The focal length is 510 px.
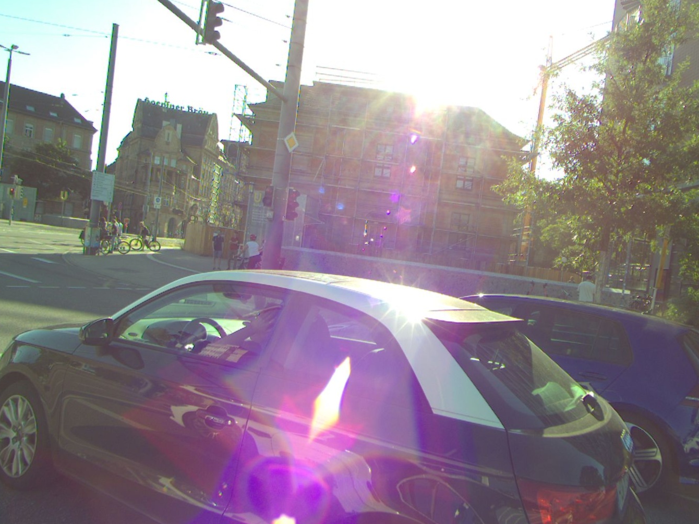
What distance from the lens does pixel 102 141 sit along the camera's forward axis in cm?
2444

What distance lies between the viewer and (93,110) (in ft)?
80.0

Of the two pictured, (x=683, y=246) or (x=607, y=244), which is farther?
(x=683, y=246)

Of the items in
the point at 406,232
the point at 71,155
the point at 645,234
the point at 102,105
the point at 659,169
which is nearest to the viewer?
the point at 659,169

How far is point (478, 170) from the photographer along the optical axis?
122 feet

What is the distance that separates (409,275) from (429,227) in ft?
53.0

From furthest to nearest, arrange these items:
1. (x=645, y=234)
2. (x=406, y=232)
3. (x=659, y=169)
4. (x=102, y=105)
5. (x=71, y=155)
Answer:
(x=71, y=155), (x=406, y=232), (x=102, y=105), (x=645, y=234), (x=659, y=169)

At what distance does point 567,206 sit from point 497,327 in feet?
26.5

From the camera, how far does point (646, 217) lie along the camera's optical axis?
8.36 meters

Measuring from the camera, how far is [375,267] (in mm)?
20781

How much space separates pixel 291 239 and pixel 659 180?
2254 cm

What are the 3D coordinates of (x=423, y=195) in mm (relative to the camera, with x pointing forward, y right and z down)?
(37935, 5556, -4707)

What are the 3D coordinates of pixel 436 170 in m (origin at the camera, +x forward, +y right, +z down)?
(36.34, 6.21, -6.22)

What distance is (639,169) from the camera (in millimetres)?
8529

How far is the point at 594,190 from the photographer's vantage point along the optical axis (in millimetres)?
8901

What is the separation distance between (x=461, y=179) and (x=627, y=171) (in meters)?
35.3

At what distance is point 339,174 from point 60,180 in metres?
58.3

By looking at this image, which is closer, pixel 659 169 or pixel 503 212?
pixel 659 169

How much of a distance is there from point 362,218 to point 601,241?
26.8 meters

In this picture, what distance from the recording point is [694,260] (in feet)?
79.8

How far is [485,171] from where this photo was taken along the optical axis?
37665 millimetres

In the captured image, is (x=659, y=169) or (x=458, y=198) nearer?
(x=659, y=169)

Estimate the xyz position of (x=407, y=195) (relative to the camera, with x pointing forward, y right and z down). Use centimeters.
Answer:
(3619, 412, -453)
